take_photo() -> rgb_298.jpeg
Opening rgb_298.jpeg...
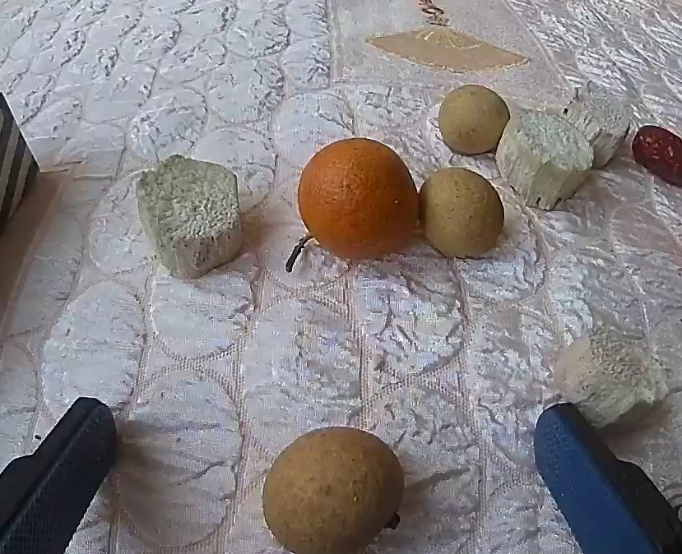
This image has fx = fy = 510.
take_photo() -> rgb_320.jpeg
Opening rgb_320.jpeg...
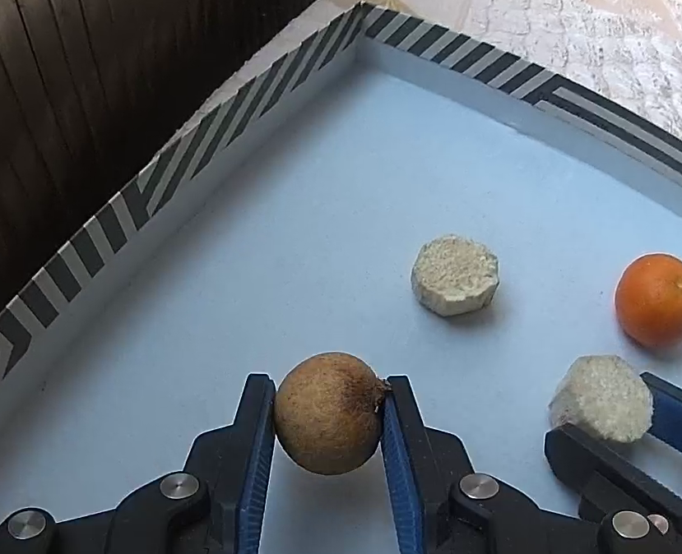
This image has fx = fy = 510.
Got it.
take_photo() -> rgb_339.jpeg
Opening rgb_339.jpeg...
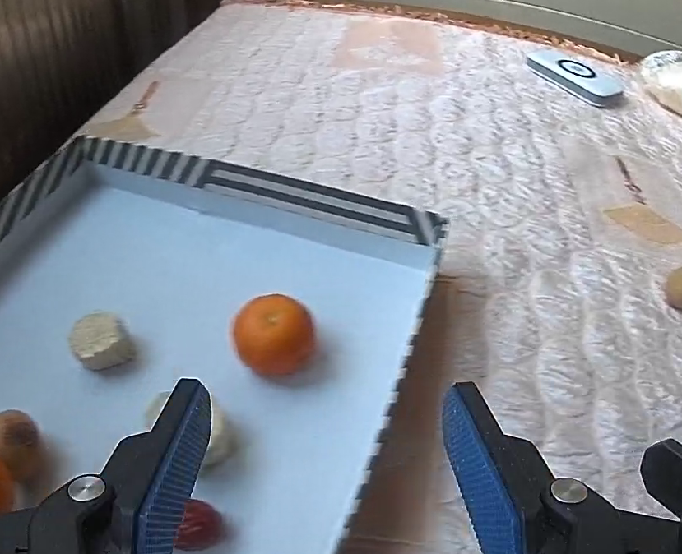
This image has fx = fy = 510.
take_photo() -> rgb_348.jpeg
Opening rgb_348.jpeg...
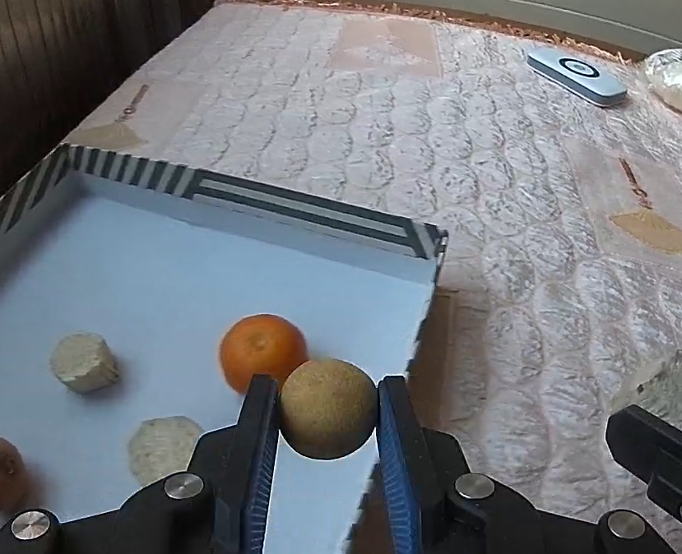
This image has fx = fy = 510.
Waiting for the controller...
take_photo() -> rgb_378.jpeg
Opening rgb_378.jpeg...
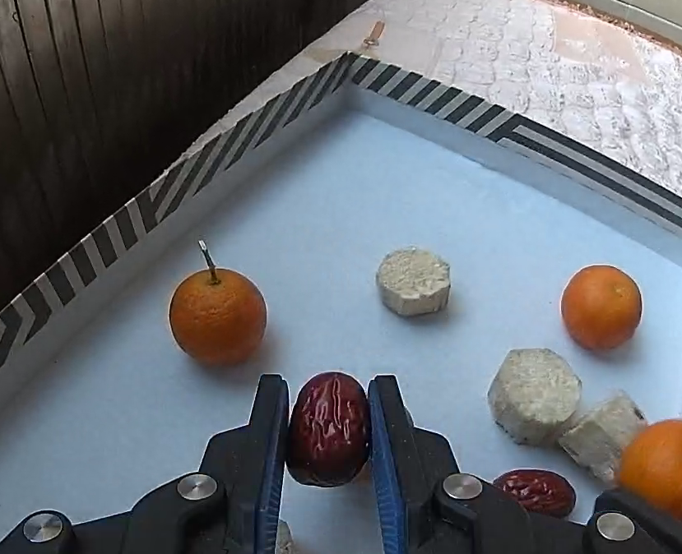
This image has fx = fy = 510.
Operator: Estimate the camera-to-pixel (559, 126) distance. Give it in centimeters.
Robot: around 30.2 centimetres
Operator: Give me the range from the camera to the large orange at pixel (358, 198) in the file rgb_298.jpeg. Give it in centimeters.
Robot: around 12.2 centimetres
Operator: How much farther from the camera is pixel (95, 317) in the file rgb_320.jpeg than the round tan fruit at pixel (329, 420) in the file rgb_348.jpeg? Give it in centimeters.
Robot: 4.2 centimetres
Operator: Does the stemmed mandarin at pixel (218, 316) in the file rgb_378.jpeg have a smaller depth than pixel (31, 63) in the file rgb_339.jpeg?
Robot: yes
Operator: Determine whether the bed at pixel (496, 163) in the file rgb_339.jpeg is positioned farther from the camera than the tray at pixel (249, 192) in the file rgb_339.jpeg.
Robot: yes
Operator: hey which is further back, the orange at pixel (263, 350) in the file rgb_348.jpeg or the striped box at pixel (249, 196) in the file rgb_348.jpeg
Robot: the striped box
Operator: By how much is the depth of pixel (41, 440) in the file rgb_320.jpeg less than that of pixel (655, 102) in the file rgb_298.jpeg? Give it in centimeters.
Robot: 7.0 centimetres
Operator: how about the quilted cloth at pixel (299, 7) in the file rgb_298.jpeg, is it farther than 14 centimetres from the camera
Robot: yes
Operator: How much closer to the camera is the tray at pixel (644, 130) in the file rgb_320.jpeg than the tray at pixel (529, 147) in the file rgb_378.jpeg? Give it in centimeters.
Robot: 5.0 centimetres
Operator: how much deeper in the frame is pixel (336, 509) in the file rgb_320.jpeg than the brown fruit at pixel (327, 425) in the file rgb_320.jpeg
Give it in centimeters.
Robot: around 2.5 centimetres
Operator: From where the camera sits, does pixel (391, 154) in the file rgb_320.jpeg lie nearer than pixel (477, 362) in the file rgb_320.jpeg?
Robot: no
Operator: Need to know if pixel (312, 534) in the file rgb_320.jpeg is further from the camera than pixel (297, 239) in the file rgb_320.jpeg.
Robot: no
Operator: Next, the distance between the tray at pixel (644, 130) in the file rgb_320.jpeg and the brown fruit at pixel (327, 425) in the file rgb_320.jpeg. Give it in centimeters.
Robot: around 18.7 centimetres
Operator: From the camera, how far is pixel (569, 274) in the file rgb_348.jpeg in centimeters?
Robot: around 25.6 centimetres
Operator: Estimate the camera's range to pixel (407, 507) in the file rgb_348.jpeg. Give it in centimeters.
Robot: around 7.8 centimetres
